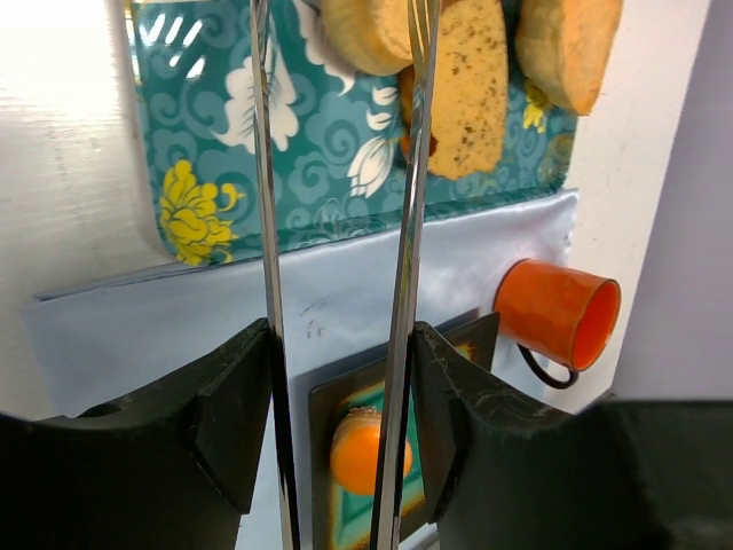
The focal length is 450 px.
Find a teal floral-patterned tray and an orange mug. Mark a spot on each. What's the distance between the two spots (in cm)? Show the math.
Teal floral-patterned tray: at (337, 120), depth: about 26.0 cm
Orange mug: at (558, 312), depth: about 39.1 cm
Difference across the image: about 22.2 cm
Depth difference = 39.1 - 26.0 = 13.1 cm
Straight-line distance = sqrt(difference across the image^2 + depth difference^2) = sqrt(22.2^2 + 13.1^2) = 25.8 cm
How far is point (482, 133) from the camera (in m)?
0.308
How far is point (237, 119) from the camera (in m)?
0.224
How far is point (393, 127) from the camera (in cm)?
28.9
